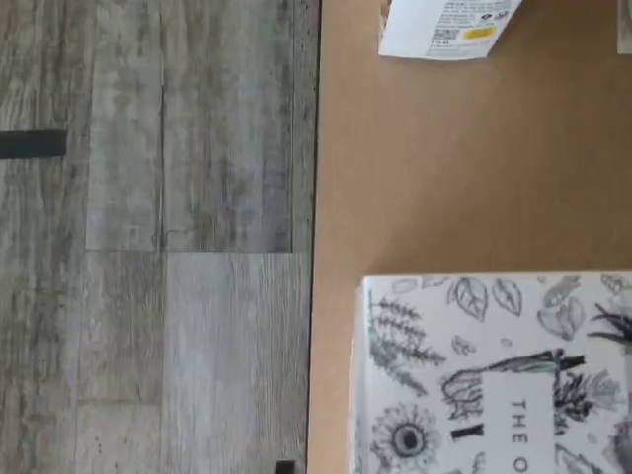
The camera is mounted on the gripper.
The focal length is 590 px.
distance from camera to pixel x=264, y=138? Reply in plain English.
Approximately 39.6 cm.

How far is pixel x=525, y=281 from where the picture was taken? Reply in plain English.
Its depth is about 13.1 cm.

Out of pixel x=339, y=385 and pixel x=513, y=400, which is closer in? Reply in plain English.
That would be pixel x=513, y=400.

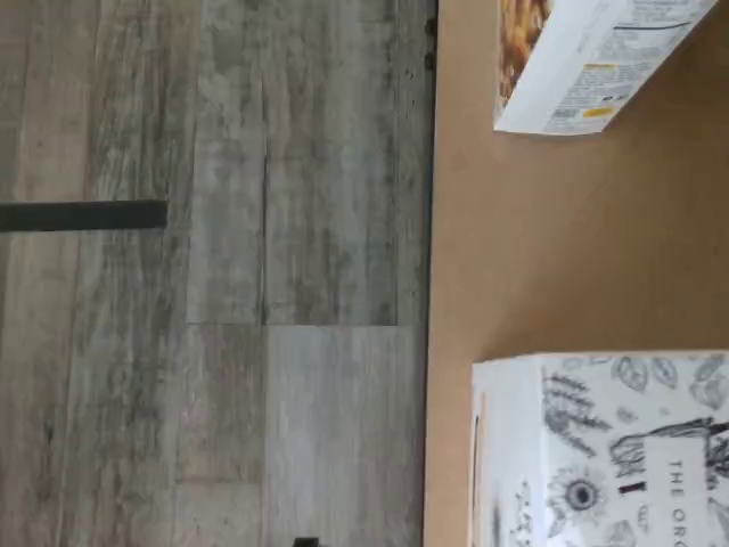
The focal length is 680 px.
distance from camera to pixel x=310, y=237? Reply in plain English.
Approximately 44.4 cm.

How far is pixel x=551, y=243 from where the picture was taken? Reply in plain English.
Its depth is about 36.5 cm.

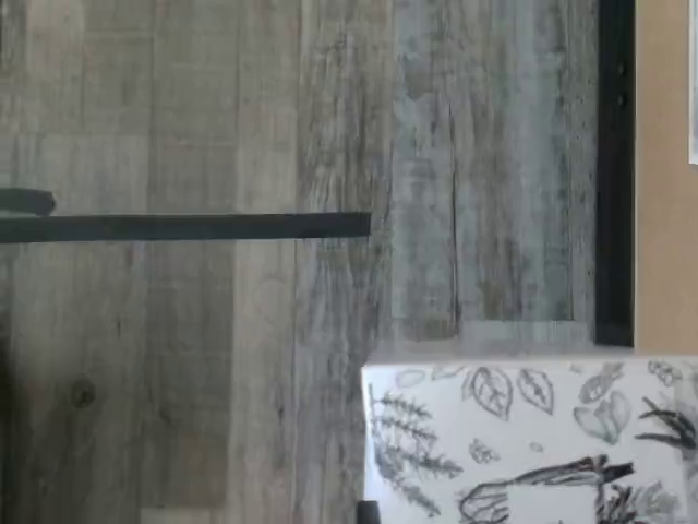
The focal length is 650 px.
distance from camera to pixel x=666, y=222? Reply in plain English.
Approximately 41.9 cm.

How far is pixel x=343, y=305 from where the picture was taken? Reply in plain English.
Its depth is about 49.0 cm.

